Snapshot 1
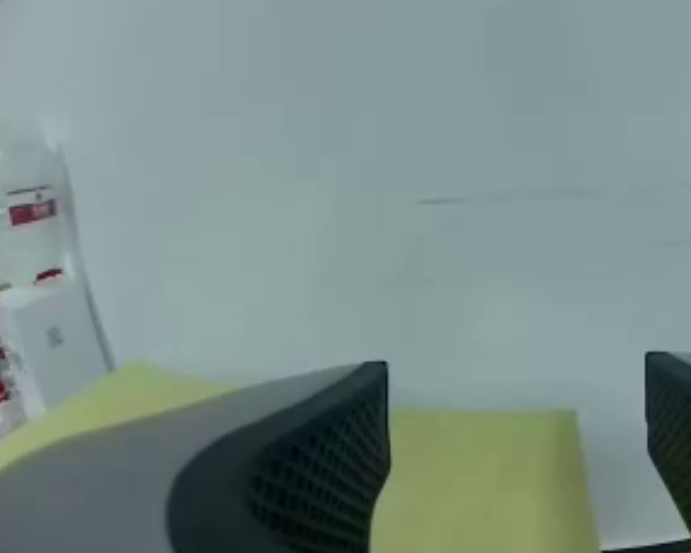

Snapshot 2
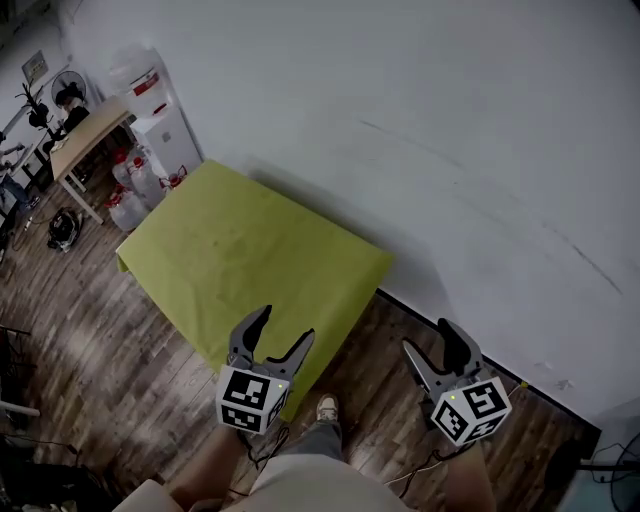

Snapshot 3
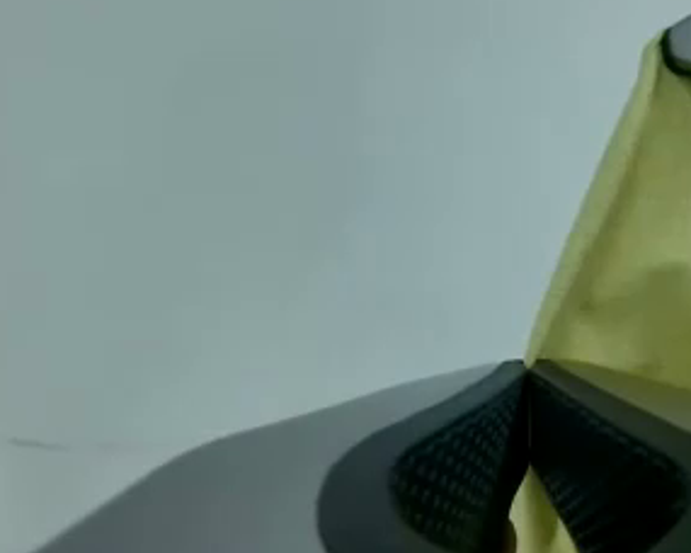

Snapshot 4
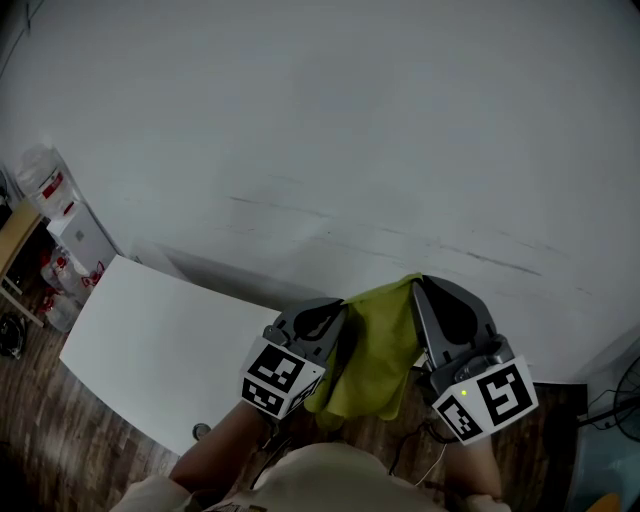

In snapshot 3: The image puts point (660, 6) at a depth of 45 centimetres.
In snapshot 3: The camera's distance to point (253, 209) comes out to 40 centimetres.
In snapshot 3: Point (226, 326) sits 41 centimetres from the camera.
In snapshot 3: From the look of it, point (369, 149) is 41 centimetres from the camera.
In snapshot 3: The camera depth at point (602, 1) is 43 centimetres.
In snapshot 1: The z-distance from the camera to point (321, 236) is 80 centimetres.
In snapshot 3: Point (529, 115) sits 43 centimetres from the camera.
